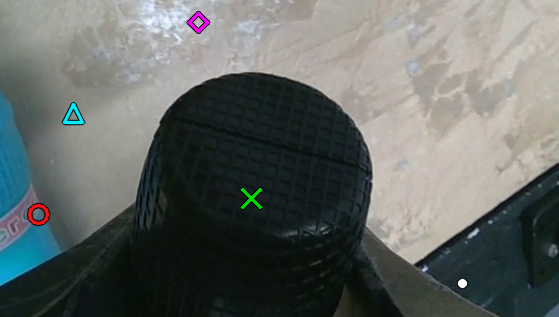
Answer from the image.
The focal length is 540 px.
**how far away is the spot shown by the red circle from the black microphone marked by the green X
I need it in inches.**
4.1

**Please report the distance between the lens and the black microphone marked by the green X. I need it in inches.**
3.6

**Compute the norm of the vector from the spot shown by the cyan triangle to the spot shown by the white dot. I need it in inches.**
10.6

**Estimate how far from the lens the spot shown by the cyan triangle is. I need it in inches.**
7.4

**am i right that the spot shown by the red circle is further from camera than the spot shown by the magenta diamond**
no

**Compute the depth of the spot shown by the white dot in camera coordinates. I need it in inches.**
13.9

